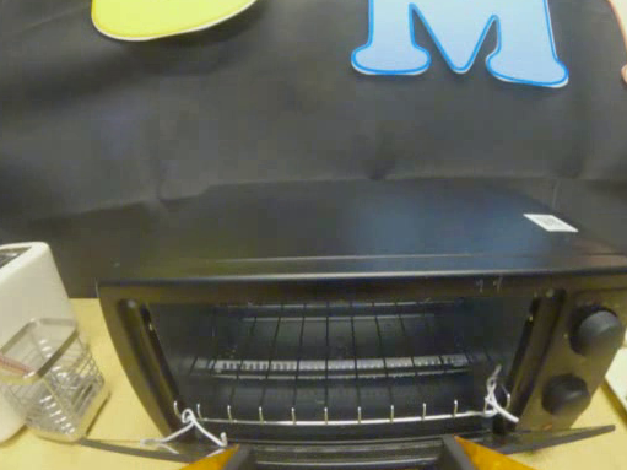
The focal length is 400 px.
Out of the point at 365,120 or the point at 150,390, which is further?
the point at 365,120

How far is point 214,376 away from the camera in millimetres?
339

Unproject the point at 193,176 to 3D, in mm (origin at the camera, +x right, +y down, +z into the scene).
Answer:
(-177, -101, 555)

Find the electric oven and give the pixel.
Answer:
(368, 342)

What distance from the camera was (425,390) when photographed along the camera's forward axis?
0.320 meters

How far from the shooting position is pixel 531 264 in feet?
0.661

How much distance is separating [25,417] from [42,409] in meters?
0.045

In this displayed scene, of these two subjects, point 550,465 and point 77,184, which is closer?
point 550,465

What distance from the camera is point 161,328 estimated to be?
24.7cm

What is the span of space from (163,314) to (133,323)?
0.029 metres

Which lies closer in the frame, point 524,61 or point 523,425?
point 523,425

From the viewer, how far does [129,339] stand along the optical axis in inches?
8.81

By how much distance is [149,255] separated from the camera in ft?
0.813

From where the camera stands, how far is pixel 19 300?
13.03 inches

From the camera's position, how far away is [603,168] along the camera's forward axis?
0.538m

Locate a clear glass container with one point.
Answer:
(52, 393)

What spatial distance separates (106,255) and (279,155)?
33.1 centimetres

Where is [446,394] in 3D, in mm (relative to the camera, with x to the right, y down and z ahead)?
(120, 162, 313)

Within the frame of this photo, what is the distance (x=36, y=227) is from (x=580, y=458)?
32.35 inches
